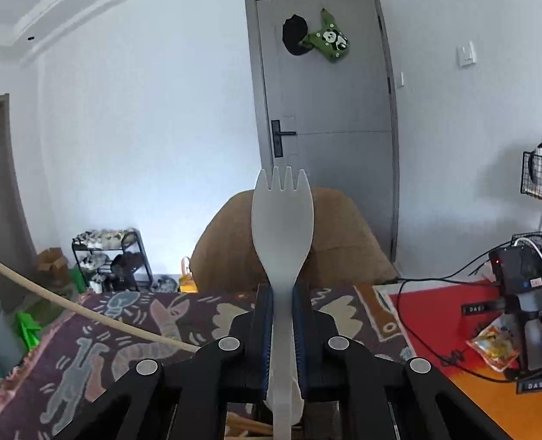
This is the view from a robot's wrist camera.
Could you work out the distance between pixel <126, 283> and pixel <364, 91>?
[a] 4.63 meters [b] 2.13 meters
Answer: b
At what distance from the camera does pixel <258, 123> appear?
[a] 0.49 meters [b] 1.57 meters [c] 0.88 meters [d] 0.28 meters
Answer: b
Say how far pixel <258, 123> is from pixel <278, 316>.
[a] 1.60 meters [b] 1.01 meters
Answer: a
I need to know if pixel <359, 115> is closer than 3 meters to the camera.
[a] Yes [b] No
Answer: a
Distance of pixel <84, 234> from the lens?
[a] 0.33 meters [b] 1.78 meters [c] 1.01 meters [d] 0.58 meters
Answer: b
